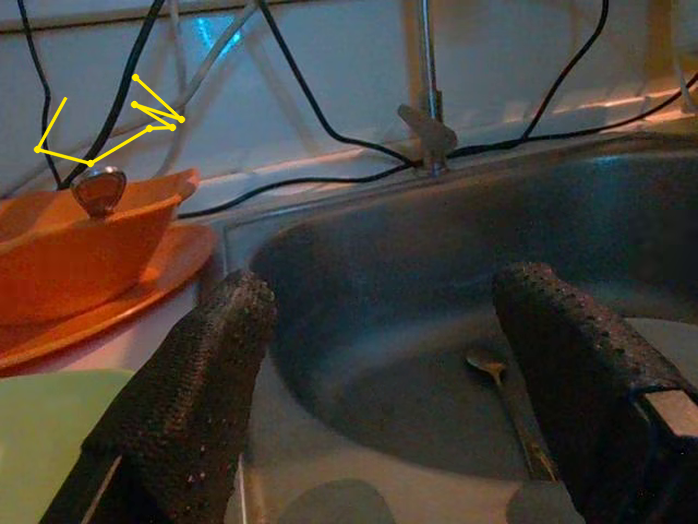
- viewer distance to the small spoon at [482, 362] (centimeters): 43.5
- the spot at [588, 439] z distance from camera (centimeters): 6.9
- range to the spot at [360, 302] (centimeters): 46.0
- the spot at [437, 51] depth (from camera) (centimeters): 51.4
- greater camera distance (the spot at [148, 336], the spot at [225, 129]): spot at [225, 129]
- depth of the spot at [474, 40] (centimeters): 52.2
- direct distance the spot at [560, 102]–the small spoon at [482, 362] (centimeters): 38.2
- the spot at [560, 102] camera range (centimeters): 58.9
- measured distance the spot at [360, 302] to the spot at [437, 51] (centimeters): 30.8
